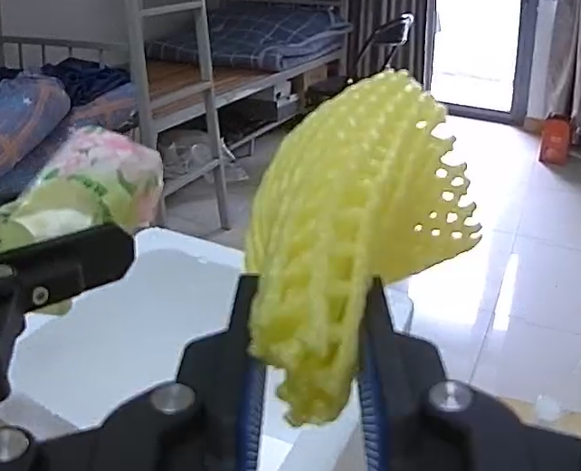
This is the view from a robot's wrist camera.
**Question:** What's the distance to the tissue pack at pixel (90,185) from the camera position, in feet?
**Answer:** 0.6 feet

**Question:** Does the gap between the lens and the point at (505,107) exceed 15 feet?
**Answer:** nope

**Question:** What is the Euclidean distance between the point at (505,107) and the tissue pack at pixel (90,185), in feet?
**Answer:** 12.1 feet

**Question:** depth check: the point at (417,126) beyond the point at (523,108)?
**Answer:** nope

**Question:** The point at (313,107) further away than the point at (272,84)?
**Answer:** yep

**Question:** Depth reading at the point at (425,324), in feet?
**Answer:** 5.6 feet

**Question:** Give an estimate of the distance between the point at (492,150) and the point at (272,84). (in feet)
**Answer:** 4.3 feet

